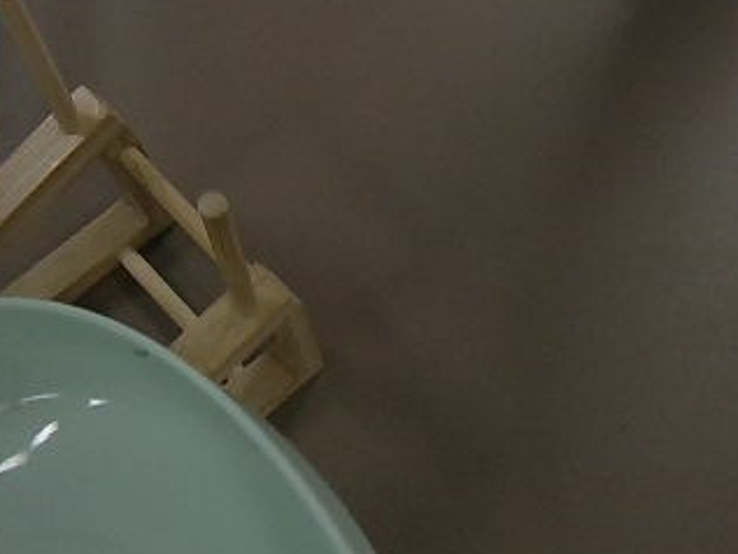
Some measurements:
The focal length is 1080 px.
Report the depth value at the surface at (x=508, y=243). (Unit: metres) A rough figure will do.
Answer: The surface at (x=508, y=243) sits about 0.50 metres away.
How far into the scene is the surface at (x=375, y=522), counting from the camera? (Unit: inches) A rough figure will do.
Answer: 18 inches.
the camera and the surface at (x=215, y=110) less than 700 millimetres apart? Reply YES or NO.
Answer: YES
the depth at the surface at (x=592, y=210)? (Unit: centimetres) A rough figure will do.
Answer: Depth: 50 centimetres.
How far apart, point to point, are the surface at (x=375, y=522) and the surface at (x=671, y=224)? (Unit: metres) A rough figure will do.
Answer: 0.19 metres
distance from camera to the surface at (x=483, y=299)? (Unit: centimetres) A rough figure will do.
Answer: 49 centimetres from the camera.
